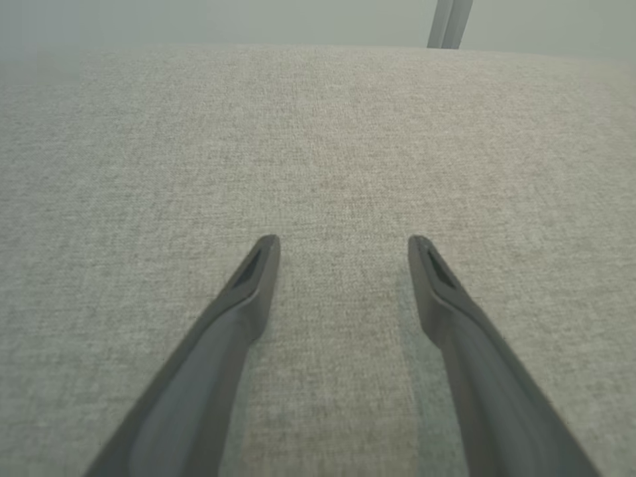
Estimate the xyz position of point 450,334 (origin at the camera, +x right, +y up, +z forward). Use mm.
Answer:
(32, -23, 76)

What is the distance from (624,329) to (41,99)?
28.3 centimetres

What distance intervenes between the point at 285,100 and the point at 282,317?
5.01 inches

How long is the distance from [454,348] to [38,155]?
18.1 centimetres

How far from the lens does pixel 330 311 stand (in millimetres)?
99

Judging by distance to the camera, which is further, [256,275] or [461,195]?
[461,195]

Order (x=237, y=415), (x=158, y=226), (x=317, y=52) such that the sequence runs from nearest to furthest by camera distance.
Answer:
(x=237, y=415) < (x=158, y=226) < (x=317, y=52)

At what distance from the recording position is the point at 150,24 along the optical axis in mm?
488

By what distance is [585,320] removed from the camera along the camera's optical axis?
98 mm

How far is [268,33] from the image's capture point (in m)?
0.532

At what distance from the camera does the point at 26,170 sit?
13.7cm

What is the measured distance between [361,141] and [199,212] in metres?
0.081

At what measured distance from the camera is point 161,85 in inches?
7.34

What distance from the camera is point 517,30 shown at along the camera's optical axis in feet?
1.941

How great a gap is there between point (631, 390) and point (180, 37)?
0.636 metres

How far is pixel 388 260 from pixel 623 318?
79 mm

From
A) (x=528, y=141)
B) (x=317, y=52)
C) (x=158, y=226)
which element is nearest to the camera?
(x=158, y=226)

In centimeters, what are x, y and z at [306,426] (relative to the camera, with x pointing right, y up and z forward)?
(-0.3, -4.6, 8.1)

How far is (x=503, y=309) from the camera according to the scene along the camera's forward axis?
100 millimetres

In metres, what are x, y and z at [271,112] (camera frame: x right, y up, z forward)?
(-0.024, 0.065, 0.168)

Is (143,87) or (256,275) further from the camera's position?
(143,87)

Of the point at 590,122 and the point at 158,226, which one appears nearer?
the point at 158,226

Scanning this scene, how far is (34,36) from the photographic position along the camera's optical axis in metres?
0.468
